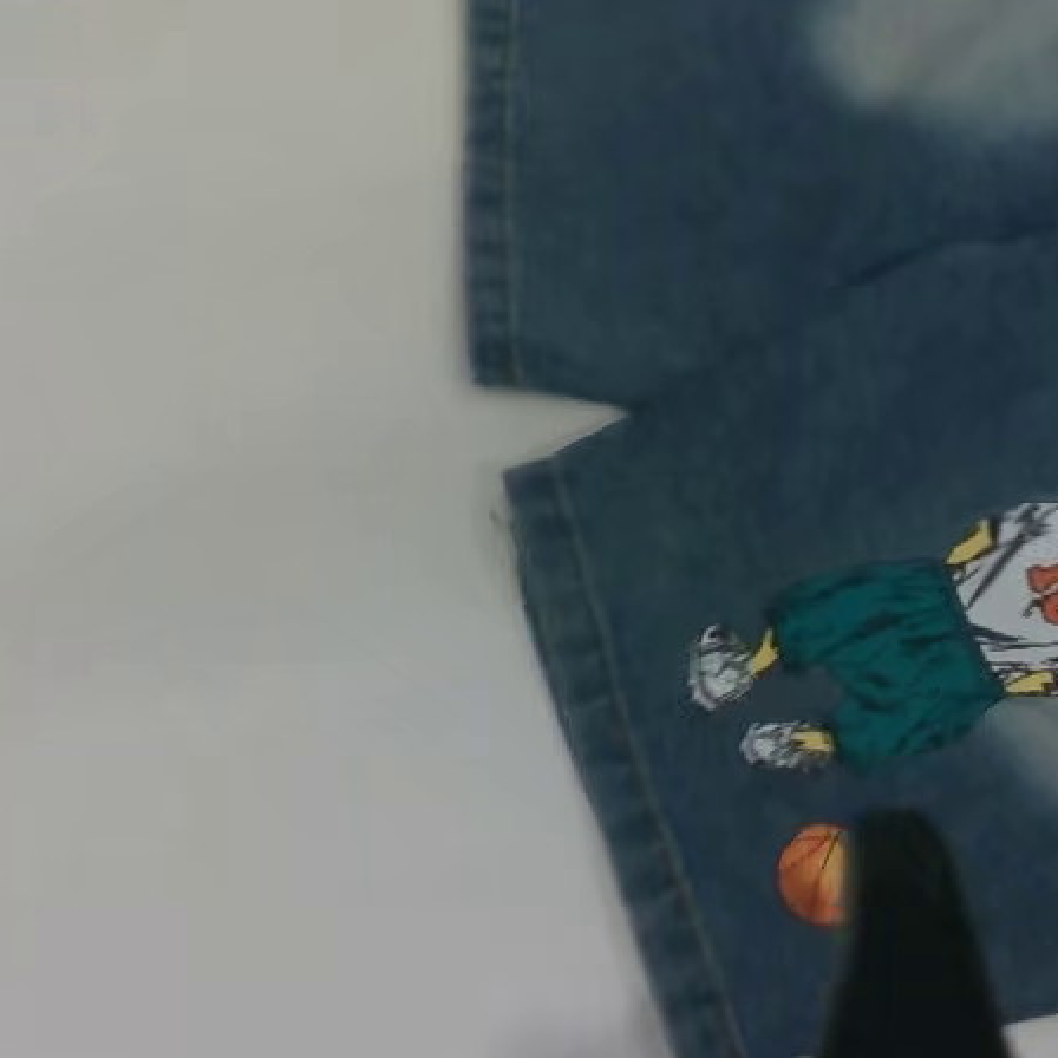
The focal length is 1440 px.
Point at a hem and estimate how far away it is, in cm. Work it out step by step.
Position in the image: (563, 615)
Opposite edges: (584, 788), (647, 767)
Apparent size = sqrt((647 - 584)**2 + (788 - 767)**2) = 66 px
True size ~ 1.8 cm
Distance = focal length * true size / apparent size = 1440 * 1.8 / 66 = 39.3 cm
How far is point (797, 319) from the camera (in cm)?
42.2
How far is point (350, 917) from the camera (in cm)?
38.2
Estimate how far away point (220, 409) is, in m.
0.428
